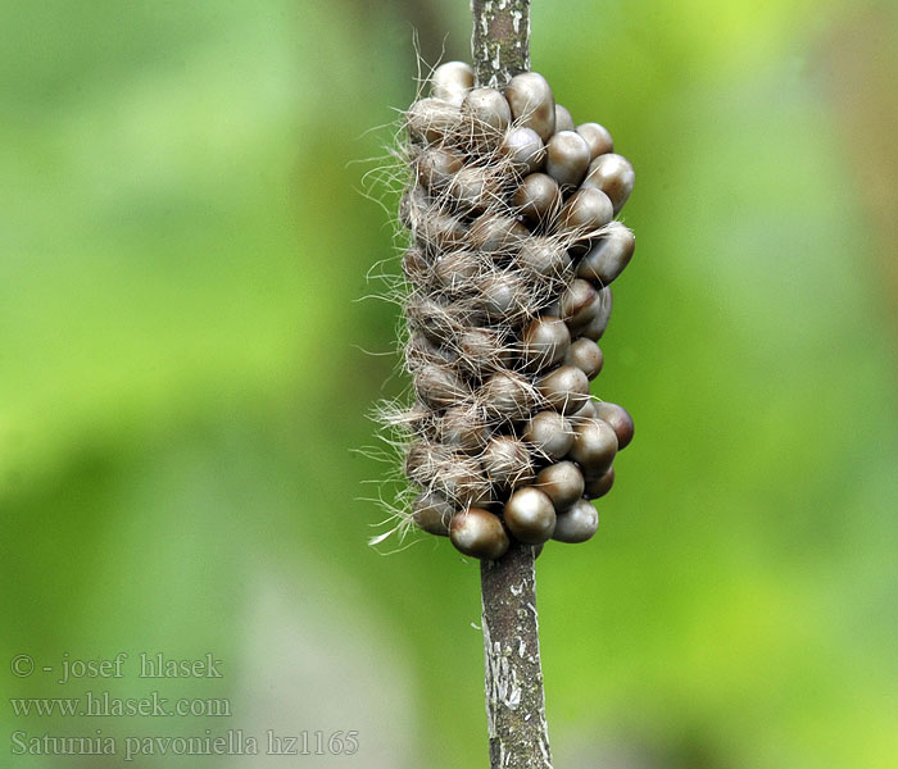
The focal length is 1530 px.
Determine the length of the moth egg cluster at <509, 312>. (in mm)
Around 13 mm

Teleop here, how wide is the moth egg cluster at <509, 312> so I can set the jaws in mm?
Around 6 mm

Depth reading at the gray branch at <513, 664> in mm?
Around 44 mm

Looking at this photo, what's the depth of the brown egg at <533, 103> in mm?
Around 43 mm

